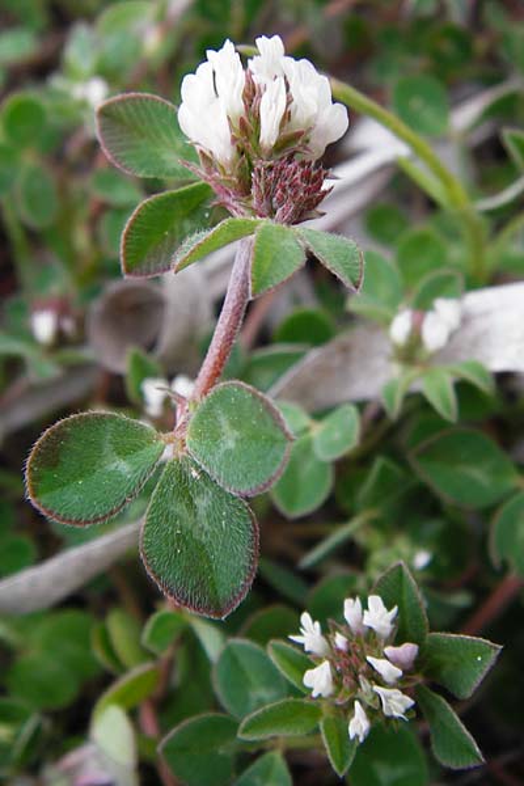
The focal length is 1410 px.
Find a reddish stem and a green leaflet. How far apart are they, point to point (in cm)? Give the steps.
Reddish stem: pixel (227, 321), depth ≈ 9.2 cm
Green leaflet: pixel (199, 541), depth ≈ 8.7 cm
Gap across the image ≈ 1.4 cm
Depth gap = 9.2 - 8.7 = 0.5 cm
Total distance = √(gap across the image² + depth gap²) = √(1.4² + 0.5²) = 1.5 cm
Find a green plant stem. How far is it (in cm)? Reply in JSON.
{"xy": [434, 165], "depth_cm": 11.5}
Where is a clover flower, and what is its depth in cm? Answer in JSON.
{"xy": [261, 130], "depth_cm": 8.6}
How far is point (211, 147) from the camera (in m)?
0.09
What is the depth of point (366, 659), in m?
0.09
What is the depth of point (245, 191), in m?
0.09
